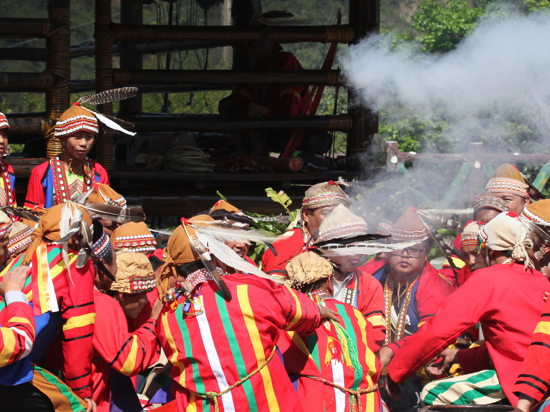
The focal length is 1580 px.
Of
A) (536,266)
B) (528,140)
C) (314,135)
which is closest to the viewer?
(536,266)

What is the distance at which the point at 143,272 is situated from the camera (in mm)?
7881

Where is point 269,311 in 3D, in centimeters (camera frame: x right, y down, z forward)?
(-2, 49, 727)

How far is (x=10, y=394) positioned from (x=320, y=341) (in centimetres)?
177

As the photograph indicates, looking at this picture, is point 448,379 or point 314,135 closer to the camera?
point 448,379

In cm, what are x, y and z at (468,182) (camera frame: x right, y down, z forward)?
(282, -34, 2297)

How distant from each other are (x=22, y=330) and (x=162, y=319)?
91 cm

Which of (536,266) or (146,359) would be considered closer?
(146,359)

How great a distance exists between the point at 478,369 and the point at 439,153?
25.1 metres

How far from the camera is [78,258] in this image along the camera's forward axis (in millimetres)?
7534

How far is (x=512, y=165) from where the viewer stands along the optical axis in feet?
38.9

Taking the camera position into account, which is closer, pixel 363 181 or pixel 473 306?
pixel 473 306

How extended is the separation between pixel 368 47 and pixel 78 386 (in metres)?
6.79

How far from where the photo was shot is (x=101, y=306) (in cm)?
789

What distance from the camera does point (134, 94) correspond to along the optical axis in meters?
11.5

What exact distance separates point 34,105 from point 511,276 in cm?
6297

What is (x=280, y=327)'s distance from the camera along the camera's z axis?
7391 millimetres

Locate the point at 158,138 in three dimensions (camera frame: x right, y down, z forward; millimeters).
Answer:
(-1095, -633, 14905)

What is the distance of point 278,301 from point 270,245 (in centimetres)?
280

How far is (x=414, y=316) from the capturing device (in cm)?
1028

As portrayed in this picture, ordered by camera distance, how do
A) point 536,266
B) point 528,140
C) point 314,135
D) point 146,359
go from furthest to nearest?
point 528,140 > point 314,135 > point 536,266 > point 146,359

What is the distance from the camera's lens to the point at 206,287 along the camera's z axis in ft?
24.4

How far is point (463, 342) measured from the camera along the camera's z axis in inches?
415
